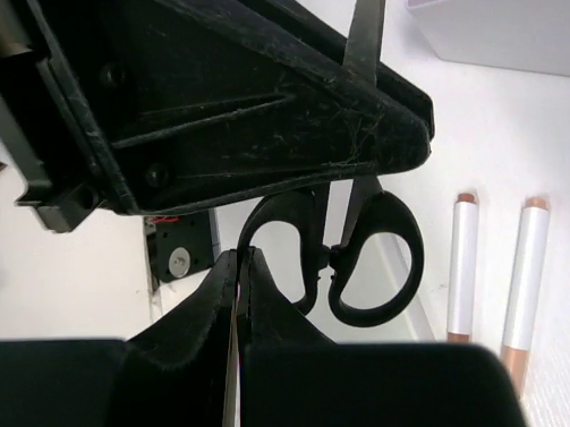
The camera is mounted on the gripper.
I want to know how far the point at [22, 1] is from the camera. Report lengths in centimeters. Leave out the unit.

9.2

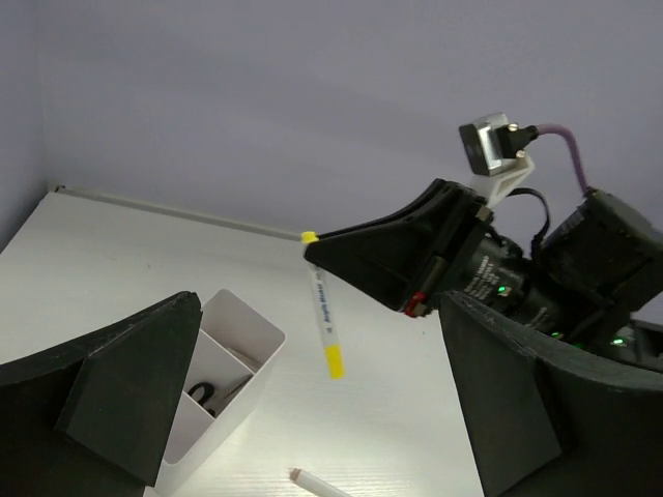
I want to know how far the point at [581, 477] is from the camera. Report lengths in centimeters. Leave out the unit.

7.0

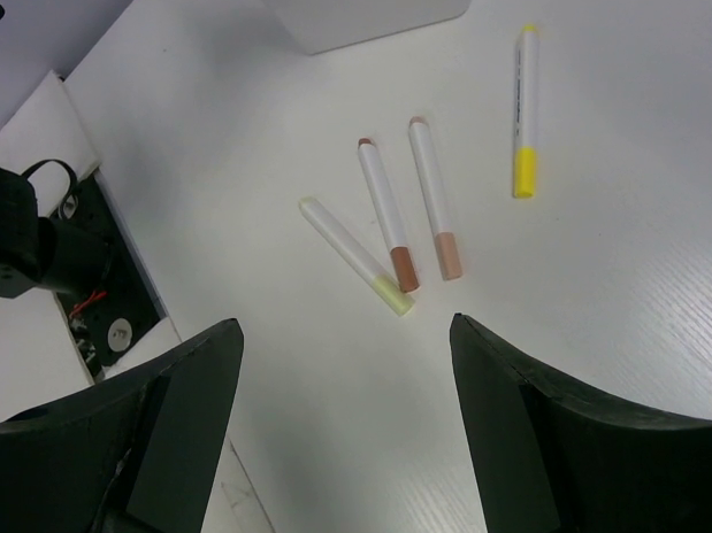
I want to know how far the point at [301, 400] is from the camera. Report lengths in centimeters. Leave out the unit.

32.5

